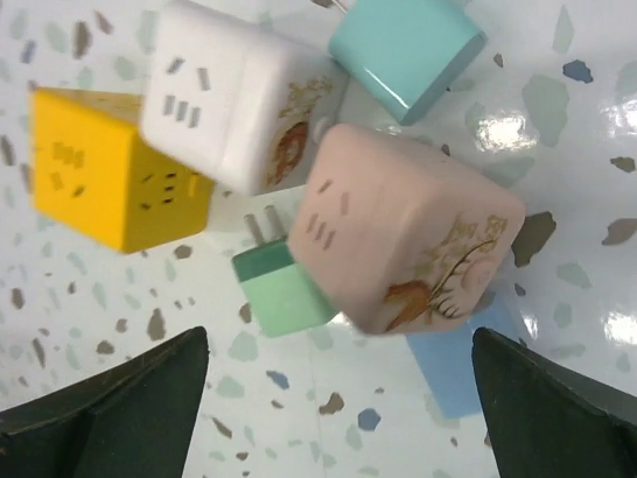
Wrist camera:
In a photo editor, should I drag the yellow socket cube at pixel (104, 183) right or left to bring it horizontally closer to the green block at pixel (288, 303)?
right
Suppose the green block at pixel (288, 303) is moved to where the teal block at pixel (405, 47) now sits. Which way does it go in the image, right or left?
right
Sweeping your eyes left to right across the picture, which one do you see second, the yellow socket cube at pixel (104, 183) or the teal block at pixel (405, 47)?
the teal block
